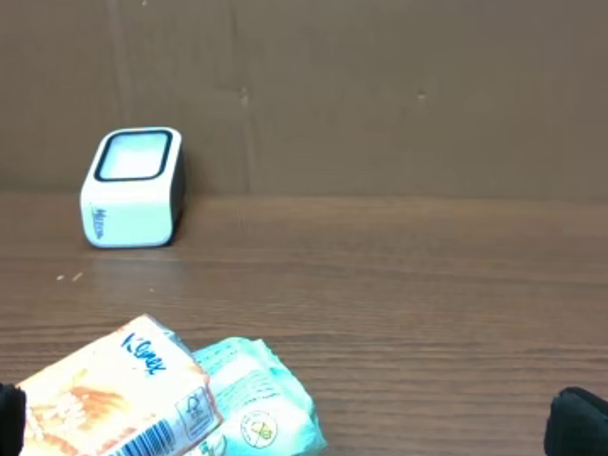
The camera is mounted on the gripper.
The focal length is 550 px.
Which word wrongly describes where the orange Kleenex tissue pack seen at (x=124, y=411) is relative to the teal pack seen at (x=266, y=441), right or left?

right

If this photo were printed on clear film and viewed from the back, would the teal pack seen at (x=266, y=441) be on the left or right of the orange Kleenex tissue pack seen at (x=124, y=411)?

left

